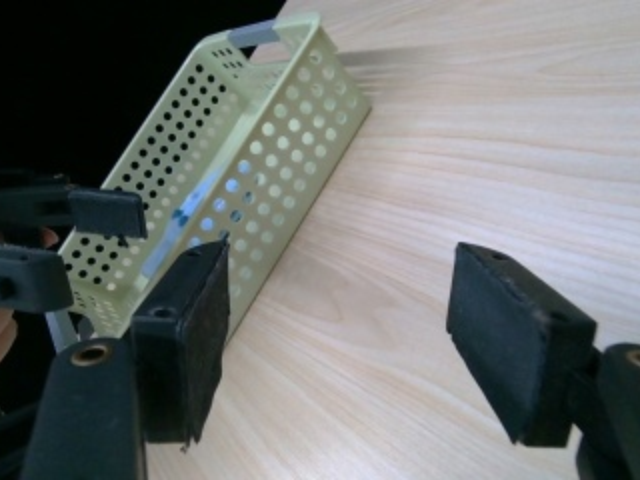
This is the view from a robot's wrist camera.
camera depth of the point at x=215, y=339	3.4 in.
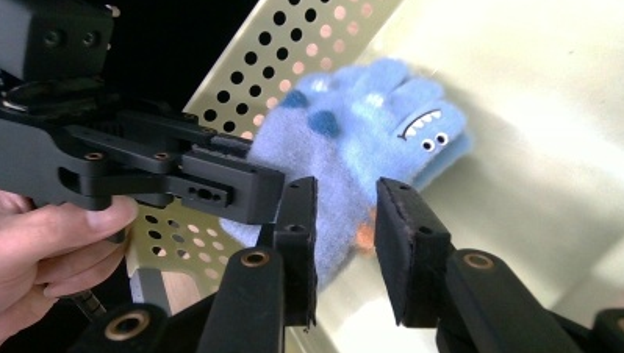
camera depth of the point at x=427, y=91	6.2 in.
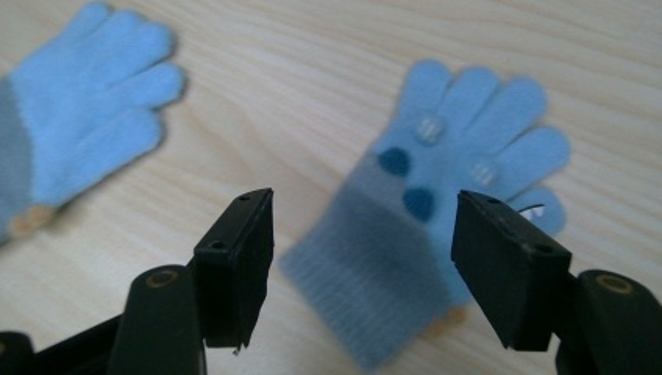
camera depth of the point at x=431, y=157	5.7 in.
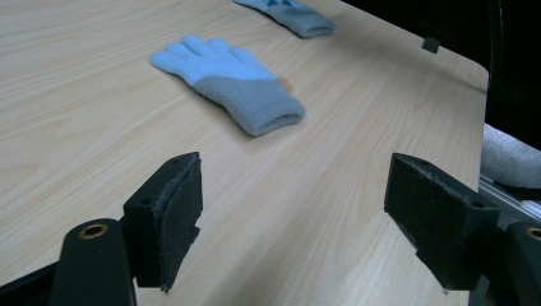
camera depth of the point at x=121, y=158	6.5 in.
